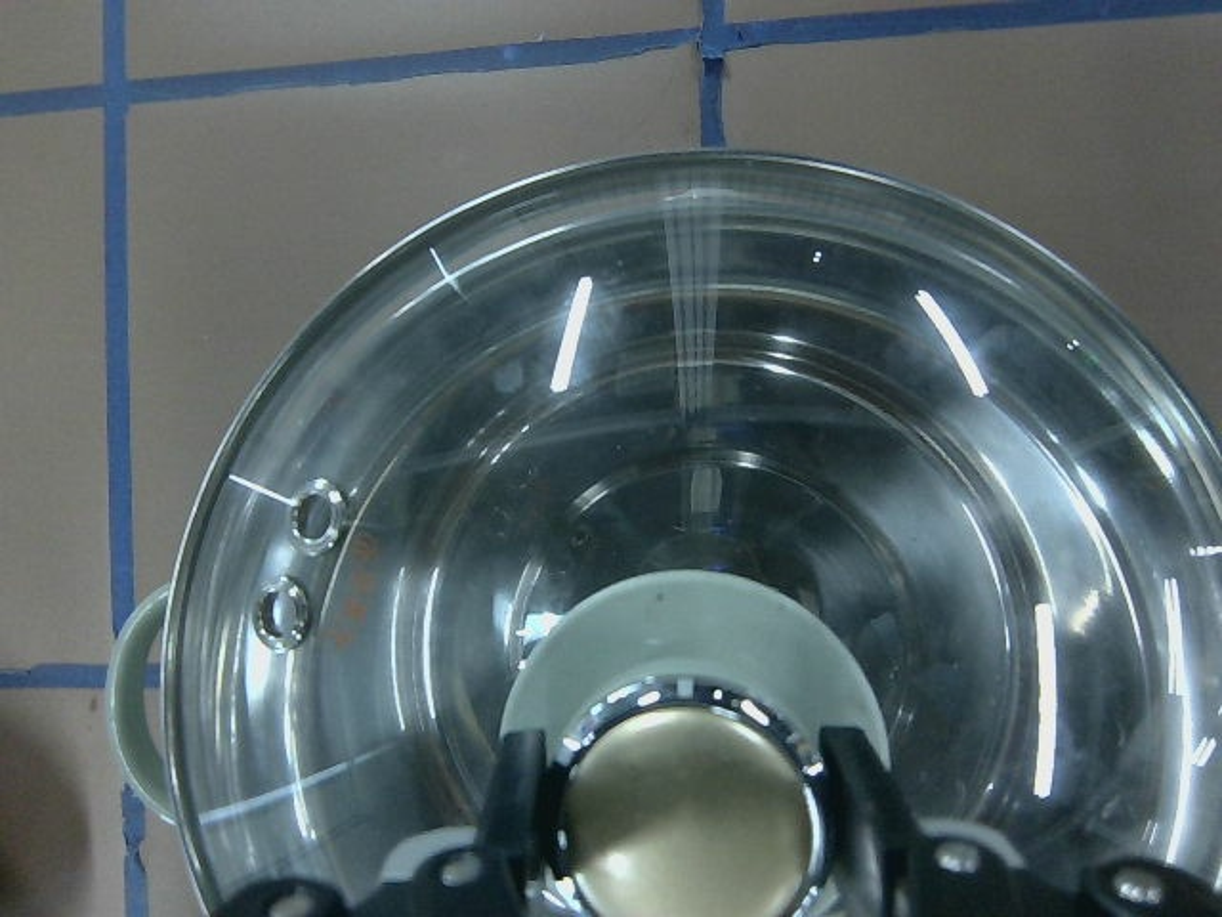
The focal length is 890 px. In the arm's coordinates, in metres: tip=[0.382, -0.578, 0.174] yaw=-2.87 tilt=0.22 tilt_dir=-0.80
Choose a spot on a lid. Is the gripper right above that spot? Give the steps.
Lid: at (1003, 568)
Spot straight below the gripper: (680, 778)
Error right in the picture ≈ 0.083 m
Error up in the picture ≈ 0.032 m
Picture right, in the arm's axes = (cos(yaw), sin(yaw)) = (cos(-2.87), sin(-2.87)) = (-0.963, -0.268)
Picture up, in the arm's axes = (-sin(yaw), cos(yaw)) = (0.268, -0.963)
Move = error right · picture right + error up · picture up = 0.083 · (-0.963, -0.268) + 0.032 · (0.268, -0.963) = (-0.071, -0.053) m
New position = tip + move = (0.382, -0.578) + (-0.071, -0.053) = (0.311, -0.631) m
Distance to move = √((-0.071)² + (-0.053)²) = 0.089 m
Lined up (within 0.02 m)? 0.089 ≥ 0.02, so no
